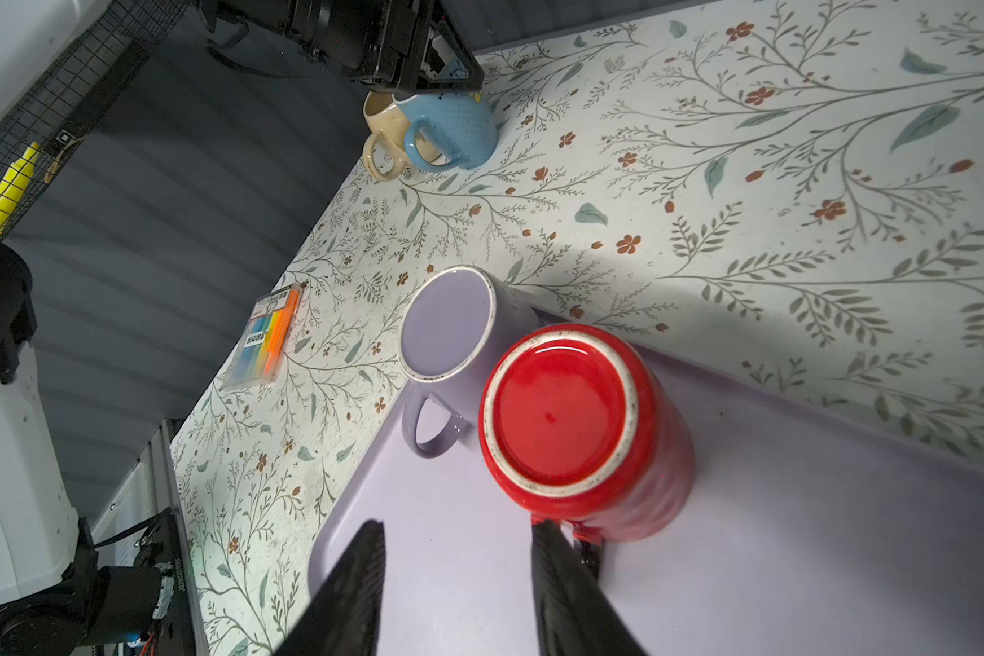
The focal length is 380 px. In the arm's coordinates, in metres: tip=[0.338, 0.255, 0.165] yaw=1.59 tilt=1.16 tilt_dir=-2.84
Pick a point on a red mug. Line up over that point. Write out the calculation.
Red mug: pixel (589, 457)
Where the gripper would land: (610, 573)
Error right in the image ≈ 0.021 m, after correcting for the viewing angle (in raw pixels, the point is left of the landing spot)
Error up in the image ≈ 0.033 m
Image right, in the arm's axes = (cos(yaw), sin(yaw)) = (cos(1.59), sin(1.59)) = (-0.019, 1.000)
Image up, in the arm's axes = (-sin(yaw), cos(yaw)) = (-1.000, -0.019)
Move = error right · image right + error up · image up = 0.021 · (-0.019, 1.000) + 0.033 · (-1.000, -0.019) = (-0.033, 0.020) m
New position = tip + move = (0.338, 0.255) + (-0.033, 0.020) = (0.305, 0.275) m
Distance to move = √((-0.033)² + 0.020²) = 0.039 m
Lined up to begin with (within 0.02 m)? 0.039 ≥ 0.02, so no
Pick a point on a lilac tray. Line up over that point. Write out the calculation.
Lilac tray: pixel (837, 553)
Where the gripper would land: (610, 573)
Error right in the image ≈ 0.094 m
Error up in the image ≈ 0.004 m
Image right, in the arm's axes = (cos(yaw), sin(yaw)) = (cos(1.59), sin(1.59)) = (-0.019, 1.000)
Image up, in the arm's axes = (-sin(yaw), cos(yaw)) = (-1.000, -0.019)
Move = error right · image right + error up · image up = 0.094 · (-0.019, 1.000) + 0.004 · (-1.000, -0.019) = (-0.006, 0.094) m
New position = tip + move = (0.338, 0.255) + (-0.006, 0.094) = (0.332, 0.349) m
Distance to move = √((-0.006)² + 0.094²) = 0.094 m
Lined up to begin with (within 0.02 m)? 0.094 ≥ 0.02, so no
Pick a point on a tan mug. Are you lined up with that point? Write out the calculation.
Tan mug: pixel (386, 121)
Where the gripper would land: (610, 573)
Error right in the image ≈ -0.134 m
Error up in the image ≈ 0.413 m
Image right, in the arm's axes = (cos(yaw), sin(yaw)) = (cos(1.59), sin(1.59)) = (-0.019, 1.000)
Image up, in the arm's axes = (-sin(yaw), cos(yaw)) = (-1.000, -0.019)
Move = error right · image right + error up · image up = -0.134 · (-0.019, 1.000) + 0.413 · (-1.000, -0.019) = (-0.410, -0.142) m
New position = tip + move = (0.338, 0.255) + (-0.410, -0.142) = (-0.072, 0.113) m
Distance to move = √((-0.410)² + (-0.142)²) = 0.434 m
Lined up (within 0.02 m)? 0.434 ≥ 0.02, so no
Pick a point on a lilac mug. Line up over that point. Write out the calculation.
Lilac mug: pixel (465, 321)
Where the gripper would land: (610, 573)
Error right in the image ≈ -0.035 m
Error up in the image ≈ 0.114 m
Image right, in the arm's axes = (cos(yaw), sin(yaw)) = (cos(1.59), sin(1.59)) = (-0.019, 1.000)
Image up, in the arm's axes = (-sin(yaw), cos(yaw)) = (-1.000, -0.019)
Move = error right · image right + error up · image up = -0.035 · (-0.019, 1.000) + 0.114 · (-1.000, -0.019) = (-0.113, -0.037) m
New position = tip + move = (0.338, 0.255) + (-0.113, -0.037) = (0.225, 0.218) m
Distance to move = √((-0.113)² + (-0.037)²) = 0.119 m
Lined up to begin with (within 0.02 m)? 0.119 ≥ 0.02, so no
